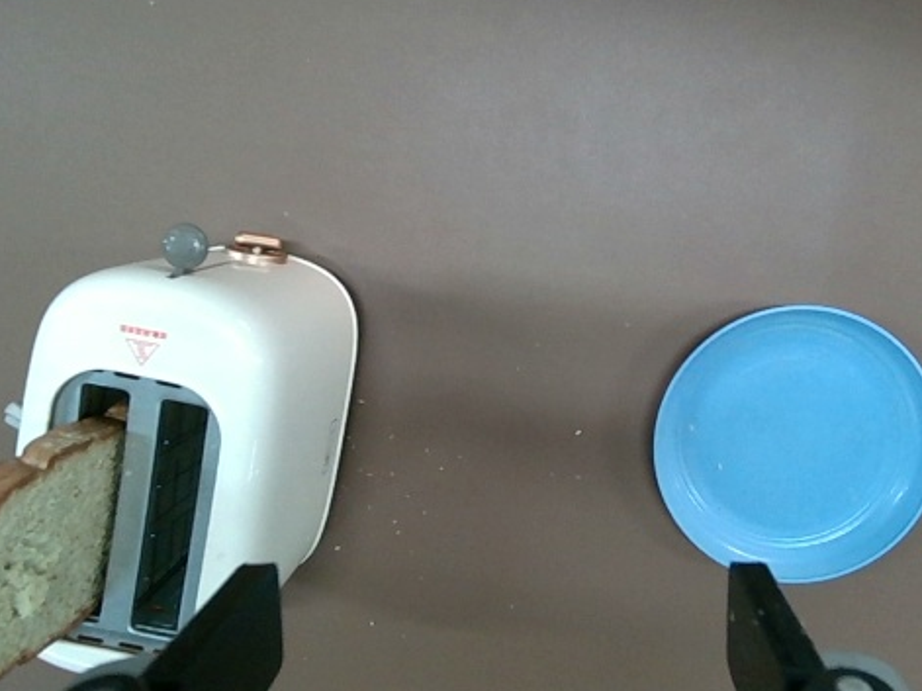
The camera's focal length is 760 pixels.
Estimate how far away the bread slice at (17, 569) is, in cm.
33.5
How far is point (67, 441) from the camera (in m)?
0.360
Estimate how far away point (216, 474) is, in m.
0.381
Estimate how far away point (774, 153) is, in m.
0.522
